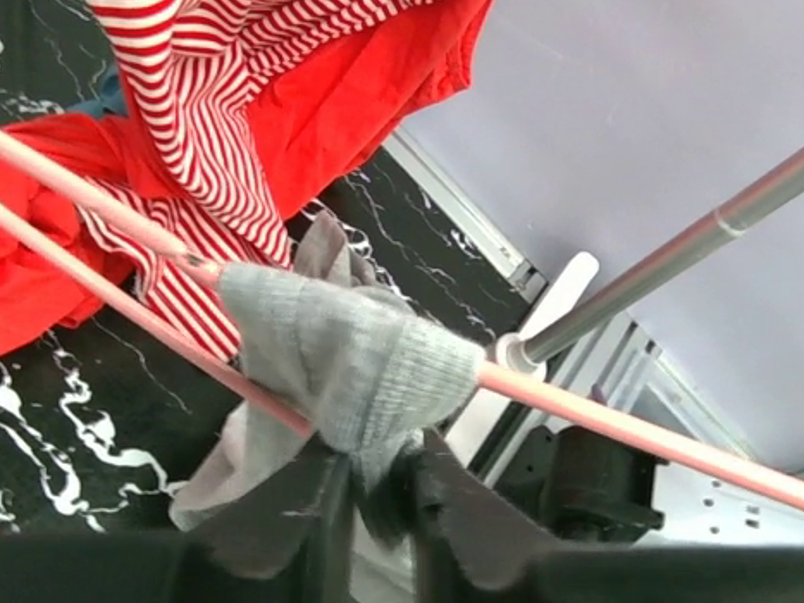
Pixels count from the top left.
Operator: How far is the red cloth at pixel (322, 114) in front of your fingers, counting only the direction they point? A rough figure will do.
Robot: I'd say 41 cm.
Operator: Tell me the sideways offset of the striped cloth at pixel (207, 9) relative to the end effector. A rough figure will do.
Robot: Something like 10 cm to the left.
Operator: Tell me the along-axis distance from the gripper's tips to the striped cloth at pixel (207, 9). A rough figure will do.
Robot: Close to 30 cm.
Operator: Is the red cloth at pixel (322, 114) right of the gripper or left of it?
Robot: Left for the red cloth at pixel (322, 114).
Operator: How far is the grey knit garment at pixel (376, 372) from the end of the gripper fingers? A rough figure will do.
Robot: The fingertips are 3 cm from the grey knit garment at pixel (376, 372).
